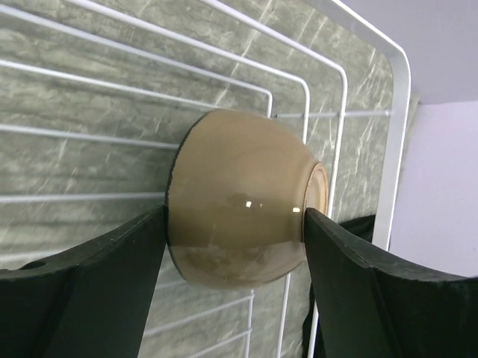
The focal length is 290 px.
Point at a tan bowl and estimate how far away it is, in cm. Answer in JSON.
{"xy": [244, 178], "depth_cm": 13.5}
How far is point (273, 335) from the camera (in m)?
0.308
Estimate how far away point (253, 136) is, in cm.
14.8
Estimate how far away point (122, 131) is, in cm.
18.4
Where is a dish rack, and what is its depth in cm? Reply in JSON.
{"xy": [399, 104], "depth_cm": 17.8}
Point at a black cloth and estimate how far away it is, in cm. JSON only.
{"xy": [361, 227], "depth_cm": 36.3}
